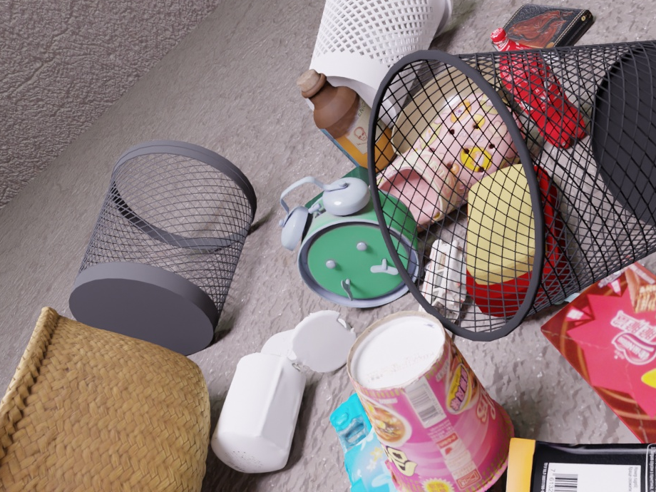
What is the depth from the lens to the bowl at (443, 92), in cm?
76.9
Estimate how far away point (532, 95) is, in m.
0.60
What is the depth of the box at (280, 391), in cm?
64.9
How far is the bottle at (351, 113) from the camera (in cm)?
85.0
